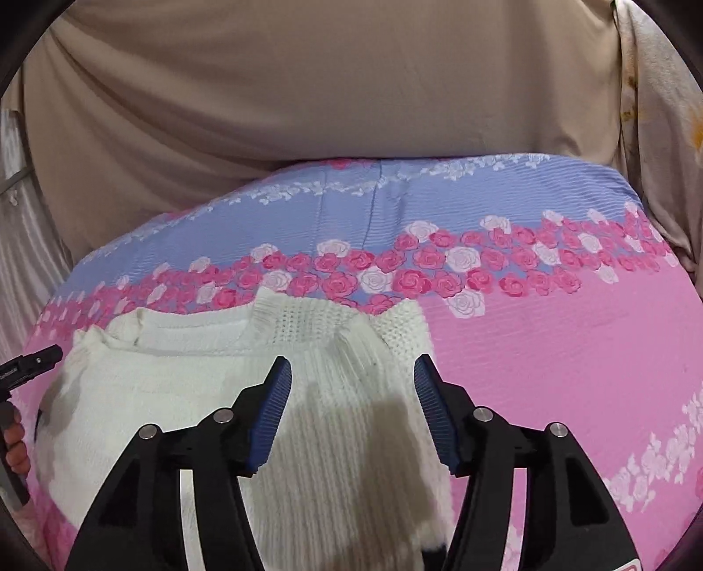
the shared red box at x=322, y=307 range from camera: can't see any shared red box
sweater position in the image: x=176, y=365
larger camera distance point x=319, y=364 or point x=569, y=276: point x=569, y=276
